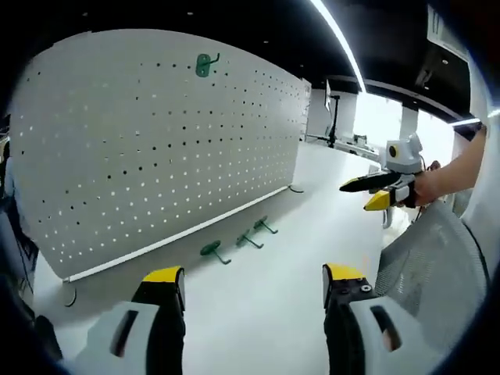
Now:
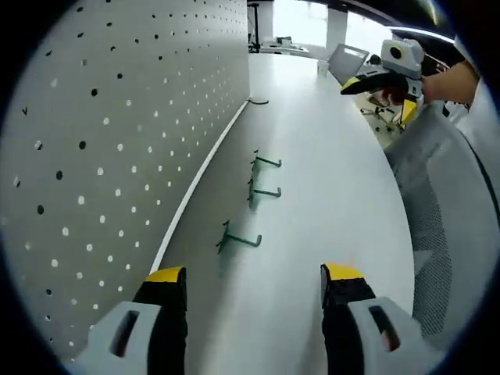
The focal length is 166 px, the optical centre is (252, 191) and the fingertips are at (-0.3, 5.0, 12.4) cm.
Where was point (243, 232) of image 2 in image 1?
[222, 254]
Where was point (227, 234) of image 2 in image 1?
[214, 249]
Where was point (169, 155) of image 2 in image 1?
[196, 196]
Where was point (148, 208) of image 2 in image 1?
[170, 214]
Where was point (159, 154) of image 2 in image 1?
[191, 192]
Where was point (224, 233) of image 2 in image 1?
[211, 247]
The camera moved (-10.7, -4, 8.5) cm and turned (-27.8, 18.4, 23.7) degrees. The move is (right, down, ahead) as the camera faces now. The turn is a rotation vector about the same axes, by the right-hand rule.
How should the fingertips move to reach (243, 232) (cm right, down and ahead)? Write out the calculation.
Match in image 1: (222, 254)
Lens distortion: small
Corrected for the turn = (222, 254) rotated by (27.8, -18.4, -23.7) degrees = (180, 192)
Disparity in x = 180 - 243 = -63 px
Pixels from centre = 180 - 252 = -72 px
Depth = (focal length × move right - pixels from centre × move ahead) / disparity = (166 × (-10.7) - (-72) × 8.5) / (-63) = (-1776.2 - (-612)) / (-63) = -1164.2 / (-63) = 18.5 cm
Right of the camera ≈ -1.0 cm
Down from the camera ≈ 4.8 cm
From the fingertips = (right, down, depth) - fingertips = (-1.0, 4.8, 18.5) - (-0.3, 5.0, 12.4) = (-0.7, -0.2, 6.1) cm
Would closing now pinch that exact spot? no
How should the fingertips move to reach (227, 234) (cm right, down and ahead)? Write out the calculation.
Match in image 1: (214, 249)
Lens distortion: small
Corrected for the turn = (214, 249) rotated by (27.8, -18.4, -23.7) degrees = (169, 192)
Disparity in x = 169 - 227 = -58 px
Pixels from centre = 169 - 252 = -83 px
Depth = (focal length × move right - pixels from centre × move ahead) / disparity = (166 × (-10.7) - (-83) × 8.5) / (-58) = (-1776.2 - (-705.5)) / (-58) = -1070.7 / (-58) = 18.5 cm
Right of the camera = (x - centre x) × depth / focal length = (227 - 252) × 18.5 / 166 = -2.8 cm
Down from the camera = (y - centre y) × depth / focal length = (234 - 191) × 18.5 / 166 = 4.8 cm
From the fingertips = (right, down, depth) - fingertips = (-2.8, 4.8, 18.5) - (-0.3, 5.0, 12.4) = (-2.5, -0.2, 6.1) cm
Would closing now pinch that exact spot? no
